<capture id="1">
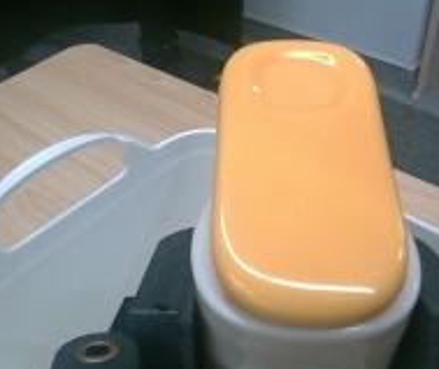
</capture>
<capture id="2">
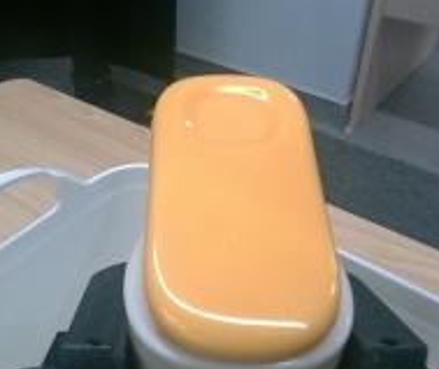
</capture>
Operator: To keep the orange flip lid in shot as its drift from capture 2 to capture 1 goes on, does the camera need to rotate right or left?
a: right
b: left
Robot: a
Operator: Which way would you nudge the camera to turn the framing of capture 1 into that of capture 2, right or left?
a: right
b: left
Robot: a
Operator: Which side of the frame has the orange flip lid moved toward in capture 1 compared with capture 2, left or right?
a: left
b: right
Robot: b
